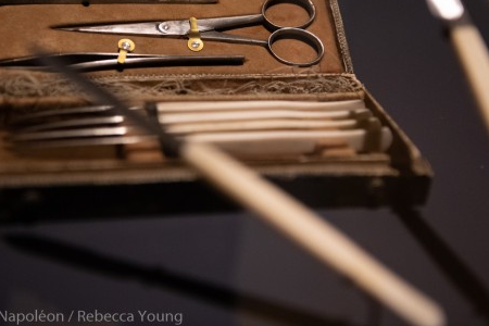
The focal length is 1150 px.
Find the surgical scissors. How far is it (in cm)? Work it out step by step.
Position in the image: (227, 23)
Edges: (55, 27), (318, 38)
Apparent size = √((318 - 55)² + (38 - 27)²) = 263 px
Physical size ≈ 11.2 cm
Depth = focal length · physical size / apparent size = 1150 · 11.2 / 263 = 49.0 cm
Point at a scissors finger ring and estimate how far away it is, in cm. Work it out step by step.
Position in the image: (300, 37)
Edges: (267, 39), (324, 51)
Apparent size = √((324 - 267)² + (51 - 39)²) = 58 px
Physical size ≈ 2.5 cm
Depth = focal length · physical size / apparent size = 1150 · 2.5 / 58 = 49.6 cm
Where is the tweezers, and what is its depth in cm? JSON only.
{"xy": [114, 63], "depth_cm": 46.8}
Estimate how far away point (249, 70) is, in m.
0.482
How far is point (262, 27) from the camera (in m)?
0.497
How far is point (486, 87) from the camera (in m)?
0.418
